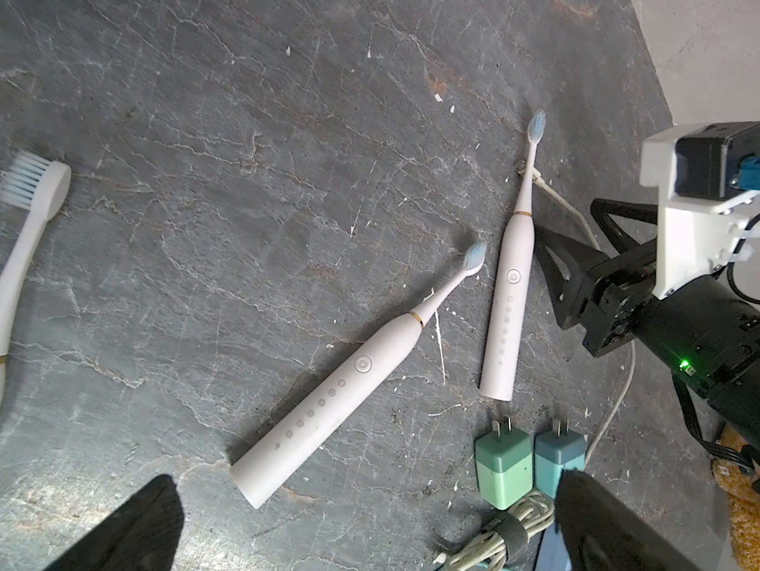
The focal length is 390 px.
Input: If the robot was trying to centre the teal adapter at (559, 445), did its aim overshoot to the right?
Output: no
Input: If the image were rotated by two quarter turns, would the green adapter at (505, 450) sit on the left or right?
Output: left
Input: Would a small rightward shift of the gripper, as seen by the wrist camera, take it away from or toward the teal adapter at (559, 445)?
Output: toward
